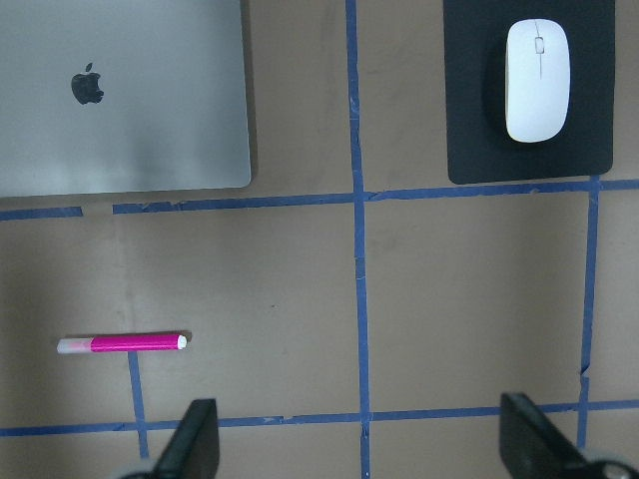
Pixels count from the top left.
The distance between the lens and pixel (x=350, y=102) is 45.4 cm.
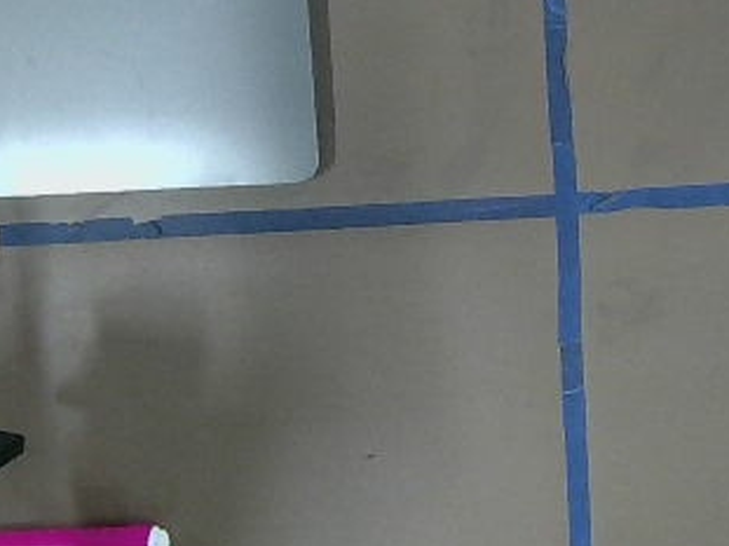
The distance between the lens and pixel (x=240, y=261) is 49.6 cm.
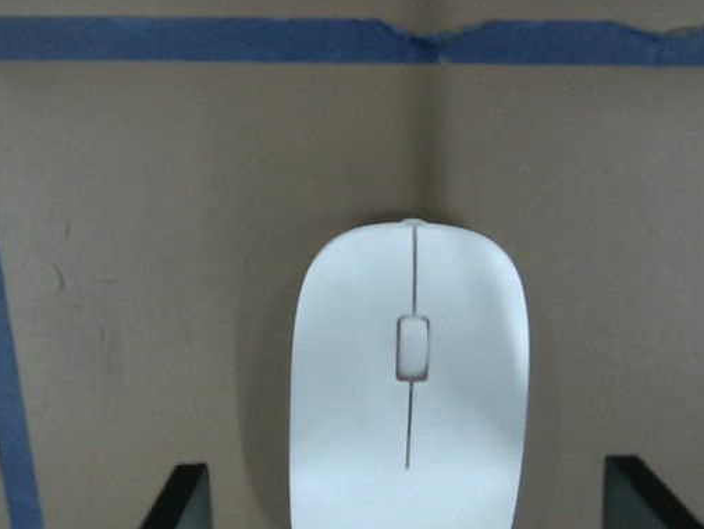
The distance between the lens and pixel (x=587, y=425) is 18.3 cm.
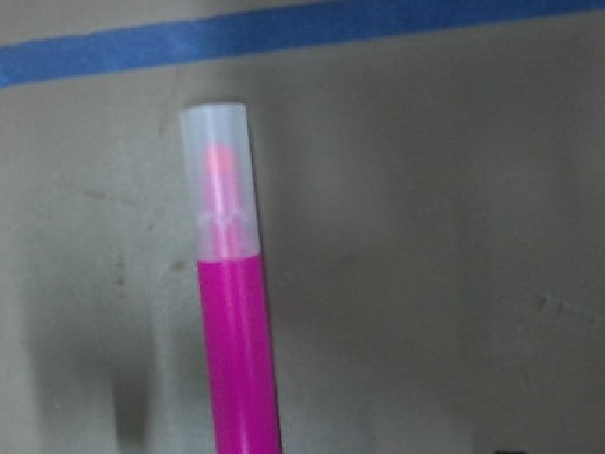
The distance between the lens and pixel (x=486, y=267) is 16.4 cm.
